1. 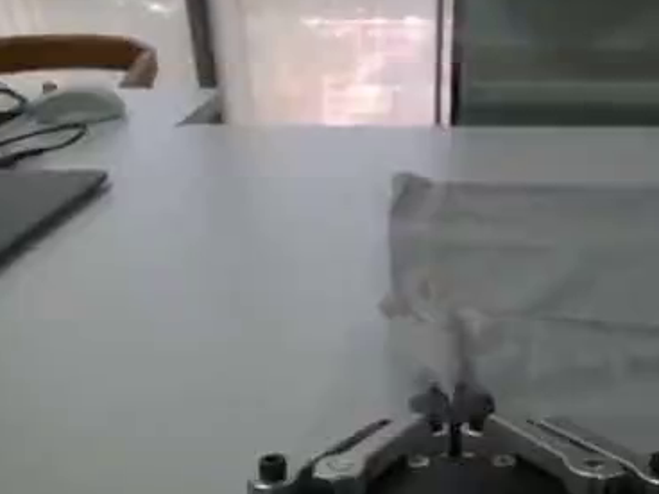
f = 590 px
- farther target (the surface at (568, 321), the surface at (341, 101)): surface at (341, 101)
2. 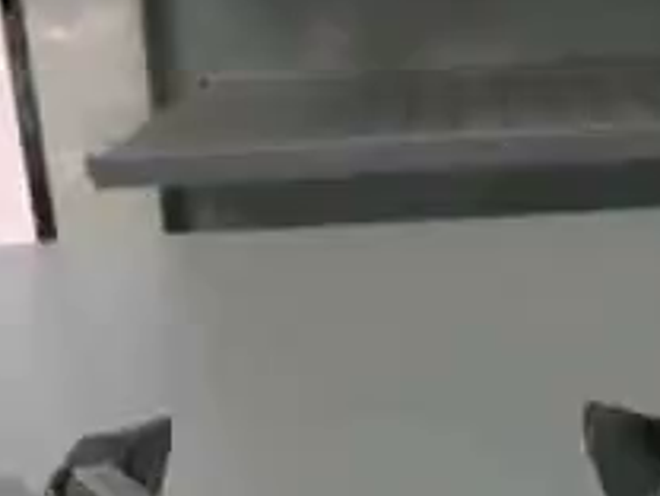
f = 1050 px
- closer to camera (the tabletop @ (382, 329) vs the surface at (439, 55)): tabletop @ (382, 329)
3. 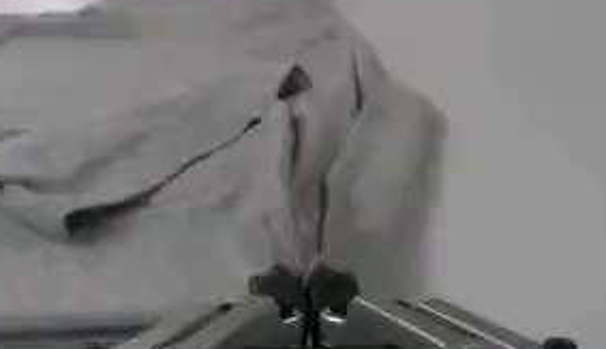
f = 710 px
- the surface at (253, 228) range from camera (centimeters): 29.0
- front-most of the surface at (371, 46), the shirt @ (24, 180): shirt @ (24, 180)
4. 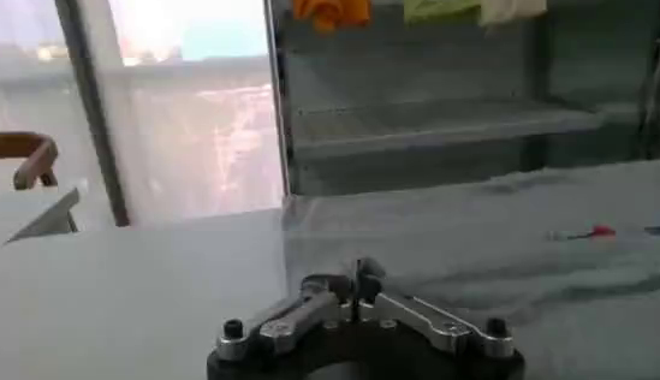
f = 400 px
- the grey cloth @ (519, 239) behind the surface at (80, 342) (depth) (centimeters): 10.0
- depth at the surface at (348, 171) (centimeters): 143.3
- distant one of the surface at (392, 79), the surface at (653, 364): surface at (392, 79)
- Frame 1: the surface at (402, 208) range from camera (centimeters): 46.3
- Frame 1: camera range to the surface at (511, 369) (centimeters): 26.1
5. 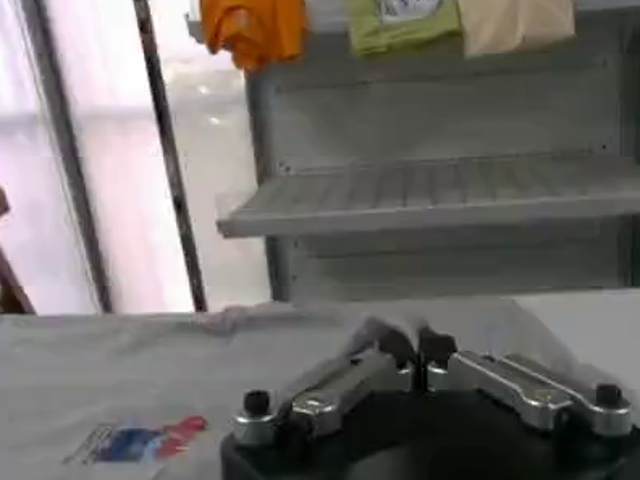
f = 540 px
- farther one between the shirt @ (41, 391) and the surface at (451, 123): surface at (451, 123)
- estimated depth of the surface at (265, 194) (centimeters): 122.2
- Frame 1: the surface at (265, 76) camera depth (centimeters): 184.2
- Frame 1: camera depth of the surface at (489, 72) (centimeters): 126.1
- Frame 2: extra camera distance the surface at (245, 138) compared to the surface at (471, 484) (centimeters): 89.0
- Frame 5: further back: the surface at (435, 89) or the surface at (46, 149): surface at (46, 149)
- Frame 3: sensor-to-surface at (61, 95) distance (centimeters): 41.5
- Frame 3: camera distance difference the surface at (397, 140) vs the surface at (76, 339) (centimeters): 10.2
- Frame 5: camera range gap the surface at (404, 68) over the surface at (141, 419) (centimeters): 90.2
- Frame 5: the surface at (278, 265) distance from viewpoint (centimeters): 145.8
